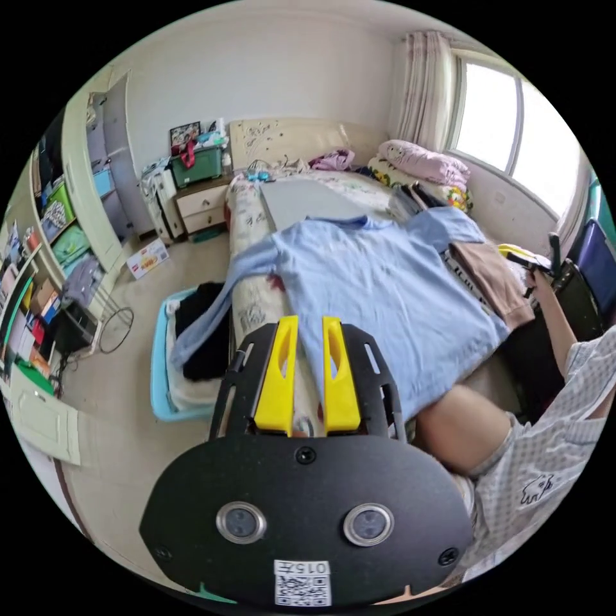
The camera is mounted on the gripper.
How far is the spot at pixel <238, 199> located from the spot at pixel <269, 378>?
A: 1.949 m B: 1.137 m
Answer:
B
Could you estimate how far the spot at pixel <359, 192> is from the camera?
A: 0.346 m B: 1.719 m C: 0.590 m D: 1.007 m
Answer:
D
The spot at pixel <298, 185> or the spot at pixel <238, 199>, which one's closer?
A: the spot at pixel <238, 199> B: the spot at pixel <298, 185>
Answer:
A
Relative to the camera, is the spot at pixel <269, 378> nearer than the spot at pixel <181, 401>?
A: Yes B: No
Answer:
A
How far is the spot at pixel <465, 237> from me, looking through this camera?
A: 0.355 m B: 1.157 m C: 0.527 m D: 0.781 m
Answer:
C
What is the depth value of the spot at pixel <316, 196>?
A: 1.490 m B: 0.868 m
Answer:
B
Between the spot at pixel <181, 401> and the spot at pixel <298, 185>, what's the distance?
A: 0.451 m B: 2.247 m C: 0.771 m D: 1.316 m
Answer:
D
